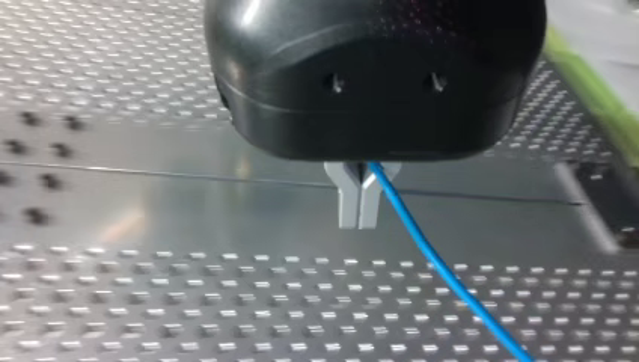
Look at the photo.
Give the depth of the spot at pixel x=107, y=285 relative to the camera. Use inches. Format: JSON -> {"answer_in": 10.5}
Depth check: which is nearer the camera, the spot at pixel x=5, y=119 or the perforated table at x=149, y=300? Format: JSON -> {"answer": "perforated table at x=149, y=300"}
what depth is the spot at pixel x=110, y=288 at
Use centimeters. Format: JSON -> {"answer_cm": 26.6}
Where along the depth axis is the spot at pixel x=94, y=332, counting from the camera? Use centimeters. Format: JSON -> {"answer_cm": 24.8}
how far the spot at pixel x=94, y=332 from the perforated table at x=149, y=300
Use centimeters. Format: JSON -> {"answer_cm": 3.2}
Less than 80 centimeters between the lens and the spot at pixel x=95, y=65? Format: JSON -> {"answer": true}
